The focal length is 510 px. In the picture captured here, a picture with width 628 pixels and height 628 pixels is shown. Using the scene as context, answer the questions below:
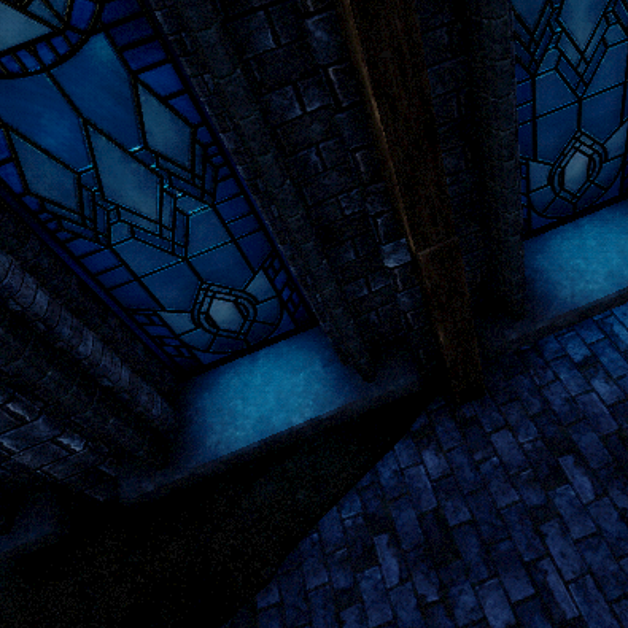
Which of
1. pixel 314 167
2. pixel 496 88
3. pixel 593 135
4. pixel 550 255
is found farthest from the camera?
pixel 550 255

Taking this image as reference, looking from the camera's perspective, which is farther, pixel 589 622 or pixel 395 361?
pixel 395 361

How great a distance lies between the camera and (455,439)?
4.09 meters

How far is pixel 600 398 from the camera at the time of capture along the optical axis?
3860 millimetres

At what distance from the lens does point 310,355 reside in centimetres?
427

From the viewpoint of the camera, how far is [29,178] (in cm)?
303

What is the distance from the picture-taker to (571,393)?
397 cm

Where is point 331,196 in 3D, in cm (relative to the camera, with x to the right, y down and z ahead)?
(12, -71, 302)

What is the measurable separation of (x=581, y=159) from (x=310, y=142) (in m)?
2.32

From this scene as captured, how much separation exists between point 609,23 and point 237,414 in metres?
3.84

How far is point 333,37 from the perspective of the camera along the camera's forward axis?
7.61ft

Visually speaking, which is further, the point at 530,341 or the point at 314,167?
the point at 530,341

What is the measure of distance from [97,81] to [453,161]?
6.62 feet

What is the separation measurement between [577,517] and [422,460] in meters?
1.18

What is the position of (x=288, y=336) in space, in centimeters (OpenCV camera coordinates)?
(-19, 18, 441)

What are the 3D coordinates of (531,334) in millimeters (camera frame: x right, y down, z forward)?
(1715, 157, 3829)

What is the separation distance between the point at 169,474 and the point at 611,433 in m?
3.37

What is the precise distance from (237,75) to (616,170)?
325cm

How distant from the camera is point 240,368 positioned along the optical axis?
441 cm

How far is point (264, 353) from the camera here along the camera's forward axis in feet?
14.5

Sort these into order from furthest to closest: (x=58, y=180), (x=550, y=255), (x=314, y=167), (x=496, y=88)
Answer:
1. (x=550, y=255)
2. (x=58, y=180)
3. (x=314, y=167)
4. (x=496, y=88)

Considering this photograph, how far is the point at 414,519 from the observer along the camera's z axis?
3840mm

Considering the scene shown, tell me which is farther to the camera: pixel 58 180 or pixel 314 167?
pixel 58 180
